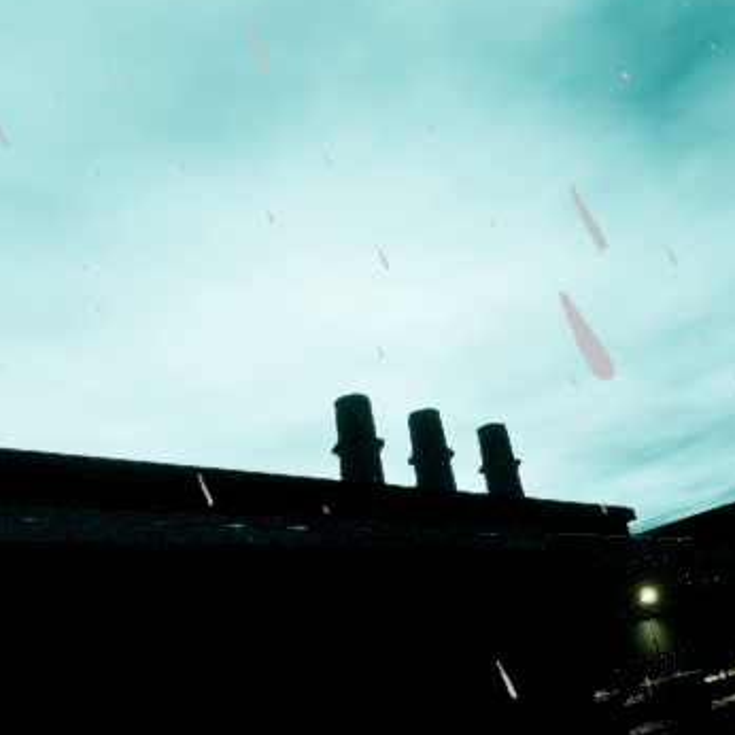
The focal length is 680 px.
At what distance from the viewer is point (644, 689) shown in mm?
17735

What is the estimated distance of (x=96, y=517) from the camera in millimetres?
4014

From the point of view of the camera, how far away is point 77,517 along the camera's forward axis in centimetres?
395

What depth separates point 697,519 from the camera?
152 feet

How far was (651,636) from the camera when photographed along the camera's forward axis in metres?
22.5

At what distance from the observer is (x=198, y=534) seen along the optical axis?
14.0 feet

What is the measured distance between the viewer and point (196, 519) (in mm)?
4369
